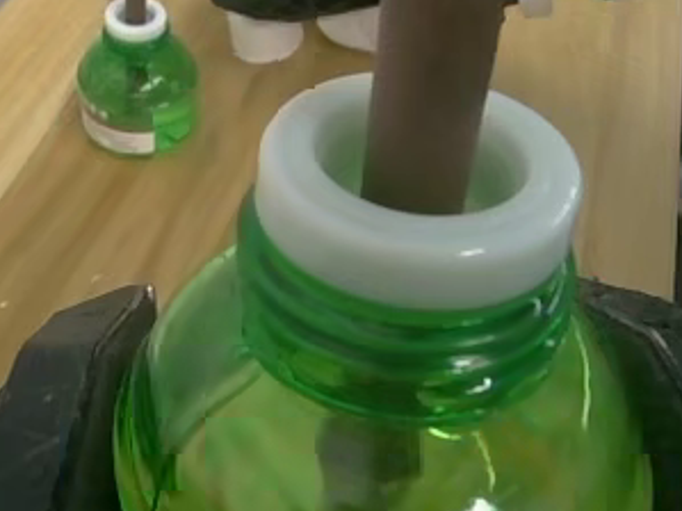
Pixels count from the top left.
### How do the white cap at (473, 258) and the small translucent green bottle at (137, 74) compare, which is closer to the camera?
The white cap.

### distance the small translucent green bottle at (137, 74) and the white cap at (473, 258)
278 mm.

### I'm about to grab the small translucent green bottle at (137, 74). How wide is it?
43 mm.

